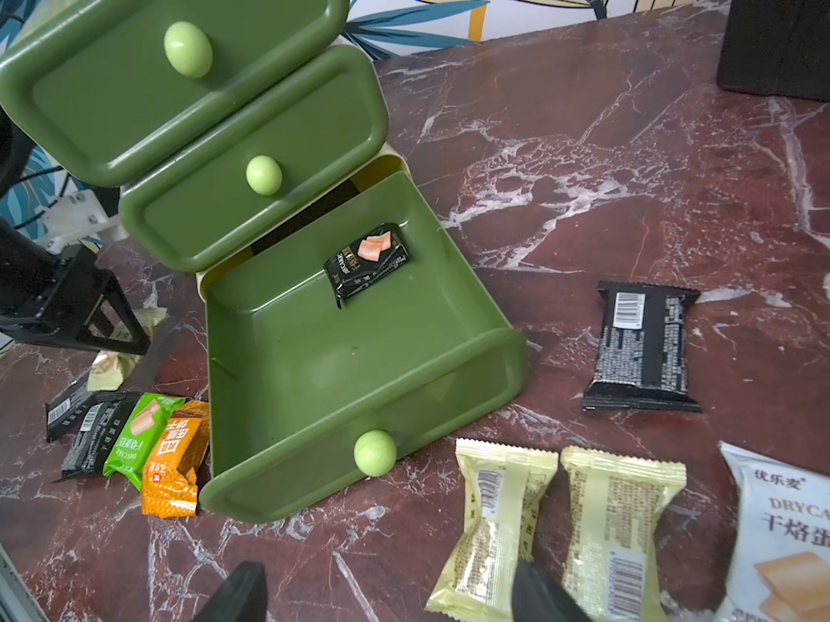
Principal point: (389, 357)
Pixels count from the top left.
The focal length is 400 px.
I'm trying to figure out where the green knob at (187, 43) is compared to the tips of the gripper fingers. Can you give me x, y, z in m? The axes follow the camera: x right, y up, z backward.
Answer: (-0.107, 0.205, -0.119)
